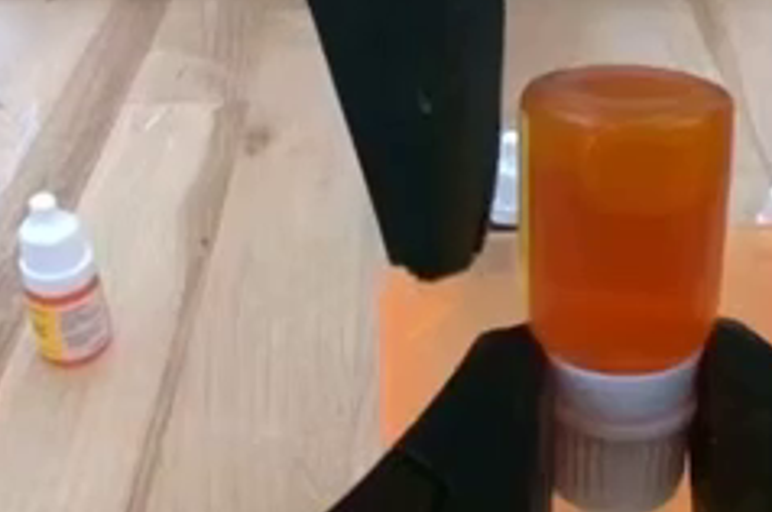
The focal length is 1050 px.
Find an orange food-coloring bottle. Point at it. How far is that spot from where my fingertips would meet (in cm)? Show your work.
Where the fingertips would meet: pixel (613, 359), depth ≈ 10.9 cm
Orange food-coloring bottle: pixel (627, 124), depth ≈ 8.7 cm
Ahead = object depth − fingertip depth = 8.7 − 10.9 = -2.2 cm
Right of the fingertips ≈ -0.1 cm
Down from the fingertips ≈ -2.3 cm
Distance = √(ahead² + right² + down²) = √((-2.2)² + (-0.1)² + (-2.3)²) = 3.2 cm
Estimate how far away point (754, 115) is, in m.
0.401
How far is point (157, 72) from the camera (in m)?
0.406
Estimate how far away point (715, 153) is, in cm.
9.1
